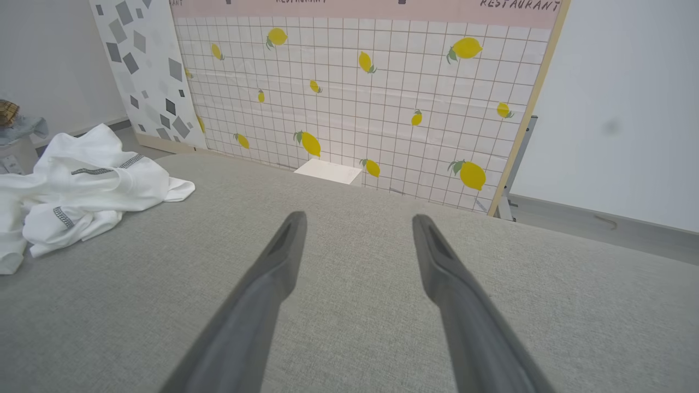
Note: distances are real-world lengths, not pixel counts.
### What distance is there between the spot at pixel x=149, y=217 and the spot at pixel x=383, y=365? Use a full sentence.
The direct distance between the spot at pixel x=149, y=217 and the spot at pixel x=383, y=365 works out to 35.4 centimetres.

### how far away is the spot at pixel x=46, y=104 from the spot at pixel x=197, y=159
Use a full sentence.
As the crow flies, the spot at pixel x=197, y=159 to the spot at pixel x=46, y=104 is 162.2 centimetres.

### Could you tell me how far apart the spot at pixel x=552, y=299 and the spot at pixel x=366, y=226 really are? Use a full sentence.
The real-world distance between the spot at pixel x=552, y=299 and the spot at pixel x=366, y=226 is approximately 21.4 centimetres.

### Which is nearer to us in this shot, the spot at pixel x=552, y=299 or the spot at pixel x=46, y=104? Use a full sentence.
Of the spot at pixel x=552, y=299 and the spot at pixel x=46, y=104, the shallower in depth is the spot at pixel x=552, y=299.

### I'm trying to figure out if the spot at pixel x=149, y=217 or the spot at pixel x=383, y=365 is closer to the camera. Which? Use a full sentence.
In the depth comparison of the spot at pixel x=149, y=217 and the spot at pixel x=383, y=365, the closer one is the spot at pixel x=383, y=365.

### So is the spot at pixel x=137, y=271 further from the camera than 10 centimetres, would you say? (yes/no)
yes

